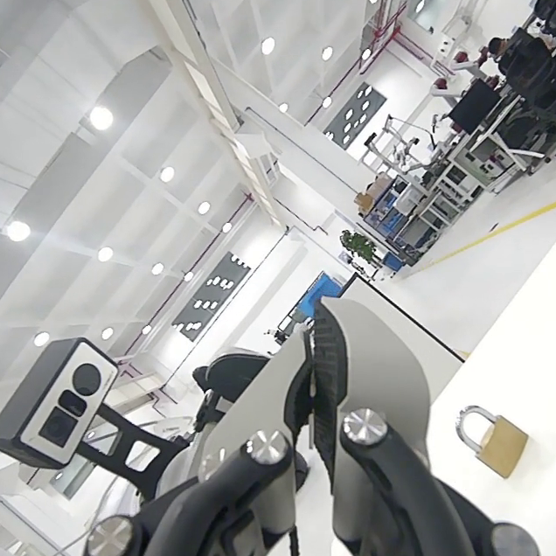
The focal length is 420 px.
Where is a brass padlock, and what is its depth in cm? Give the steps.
Position in the image: (503, 446)
Edges: (476, 455), (503, 418)
Apparent size = √((503 - 476)² + (455 - 418)²) = 46 px
True size ≈ 4.2 cm
Depth = focal length × true size / apparent size = 420 × 4.2 / 46 = 38.3 cm
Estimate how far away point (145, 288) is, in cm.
626.8
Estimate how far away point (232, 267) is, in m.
6.725
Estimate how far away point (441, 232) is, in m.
6.411
